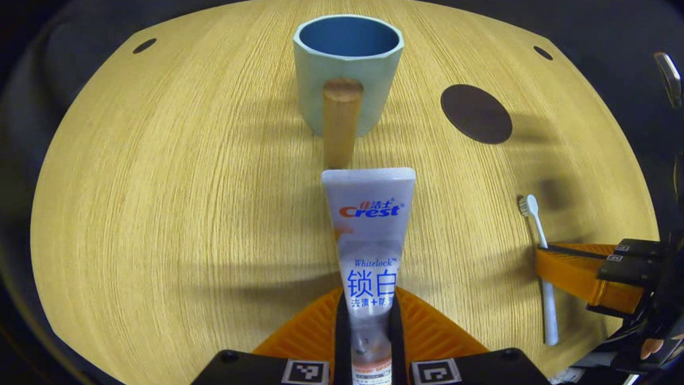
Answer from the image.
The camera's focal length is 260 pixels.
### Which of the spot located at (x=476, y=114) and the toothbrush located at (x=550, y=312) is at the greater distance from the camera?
the spot located at (x=476, y=114)

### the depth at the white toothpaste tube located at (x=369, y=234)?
10.7 centimetres

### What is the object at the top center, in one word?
Mug

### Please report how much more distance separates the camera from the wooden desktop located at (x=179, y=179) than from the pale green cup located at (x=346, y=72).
5.5 centimetres

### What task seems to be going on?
Two grippers seem to be handling toothpaste and a toothbrush, perhaps to put toothpaste on the brush or tidy them into the mug.

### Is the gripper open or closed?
The gripper is closed around an object.

